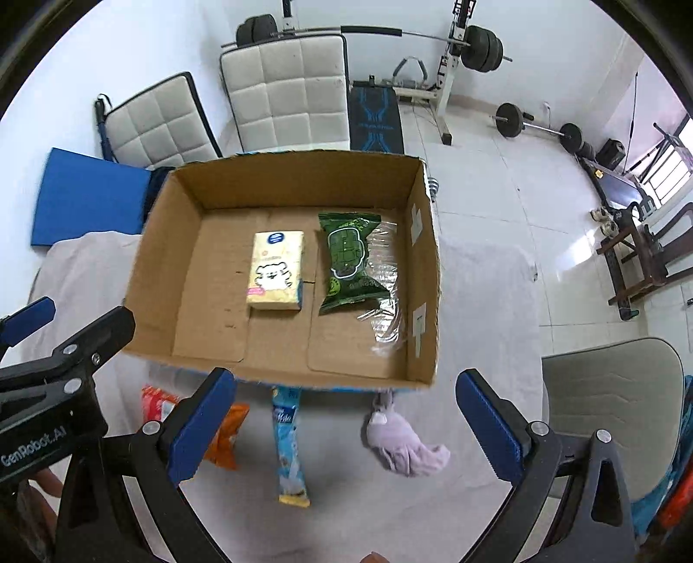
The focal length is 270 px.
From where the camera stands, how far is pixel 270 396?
278mm

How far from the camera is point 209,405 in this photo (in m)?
0.079

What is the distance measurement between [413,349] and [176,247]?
321 mm

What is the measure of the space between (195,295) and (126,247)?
20.6cm

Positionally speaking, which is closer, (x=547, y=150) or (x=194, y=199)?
(x=194, y=199)

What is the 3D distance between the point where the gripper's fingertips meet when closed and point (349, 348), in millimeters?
167

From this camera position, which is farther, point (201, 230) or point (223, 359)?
point (201, 230)

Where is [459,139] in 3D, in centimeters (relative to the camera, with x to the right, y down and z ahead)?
(70.9, -95.9, 136.9)

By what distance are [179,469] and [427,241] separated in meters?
0.248

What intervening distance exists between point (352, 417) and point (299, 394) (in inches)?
2.49

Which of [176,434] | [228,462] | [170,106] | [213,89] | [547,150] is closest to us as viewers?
[176,434]

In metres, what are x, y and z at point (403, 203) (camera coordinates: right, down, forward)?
(0.076, -0.118, 0.337)

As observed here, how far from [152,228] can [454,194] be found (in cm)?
130.4

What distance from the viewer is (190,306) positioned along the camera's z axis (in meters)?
0.312

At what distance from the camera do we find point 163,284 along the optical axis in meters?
0.279

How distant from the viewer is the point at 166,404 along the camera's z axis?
10.14 inches

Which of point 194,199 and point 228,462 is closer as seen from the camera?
point 228,462

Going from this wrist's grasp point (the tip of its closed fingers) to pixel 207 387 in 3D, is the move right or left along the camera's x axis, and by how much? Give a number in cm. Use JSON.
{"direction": "left", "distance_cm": 5.1}

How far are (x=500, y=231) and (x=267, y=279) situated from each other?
4.059 feet

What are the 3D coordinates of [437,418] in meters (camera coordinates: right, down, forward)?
(0.102, 0.143, 0.266)

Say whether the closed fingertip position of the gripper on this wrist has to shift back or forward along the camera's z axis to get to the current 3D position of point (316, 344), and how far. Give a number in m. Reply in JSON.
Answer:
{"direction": "forward", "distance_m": 0.167}

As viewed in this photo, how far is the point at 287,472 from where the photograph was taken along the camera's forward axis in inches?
9.67

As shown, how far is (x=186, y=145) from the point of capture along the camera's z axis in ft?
2.156

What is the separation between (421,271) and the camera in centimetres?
25.6

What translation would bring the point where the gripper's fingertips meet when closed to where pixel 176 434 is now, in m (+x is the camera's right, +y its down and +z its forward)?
(-0.052, 0.006, -0.071)

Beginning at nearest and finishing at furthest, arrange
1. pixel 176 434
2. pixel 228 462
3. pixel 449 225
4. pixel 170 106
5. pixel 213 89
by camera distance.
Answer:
1. pixel 176 434
2. pixel 228 462
3. pixel 170 106
4. pixel 213 89
5. pixel 449 225

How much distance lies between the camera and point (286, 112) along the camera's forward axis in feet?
2.245
